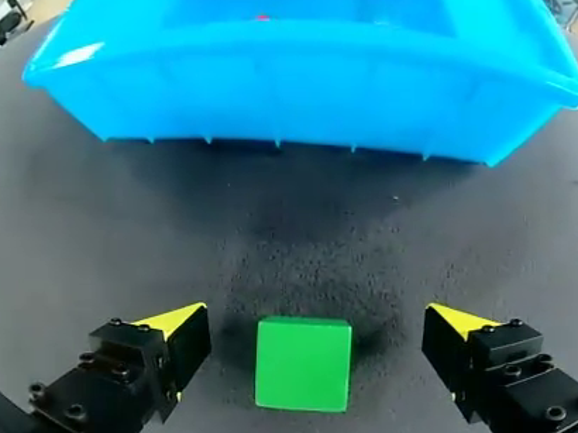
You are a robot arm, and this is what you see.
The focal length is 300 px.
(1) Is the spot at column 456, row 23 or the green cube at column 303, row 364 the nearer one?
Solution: Comparing the spot at column 456, row 23 with the green cube at column 303, row 364, the nearer to the camera is the green cube at column 303, row 364.
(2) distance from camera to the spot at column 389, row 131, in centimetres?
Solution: Looking through the camera, the spot at column 389, row 131 is about 11.4 centimetres away.
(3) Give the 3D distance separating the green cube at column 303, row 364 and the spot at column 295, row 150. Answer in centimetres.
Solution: Measured in 3D, the distance from the green cube at column 303, row 364 to the spot at column 295, row 150 is 9.3 centimetres.
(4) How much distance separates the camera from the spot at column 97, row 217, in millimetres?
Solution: The spot at column 97, row 217 sits 138 millimetres from the camera.
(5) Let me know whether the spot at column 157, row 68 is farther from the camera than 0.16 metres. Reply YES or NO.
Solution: NO
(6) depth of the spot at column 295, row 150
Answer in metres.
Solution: The camera is separated from the spot at column 295, row 150 by 0.137 metres.
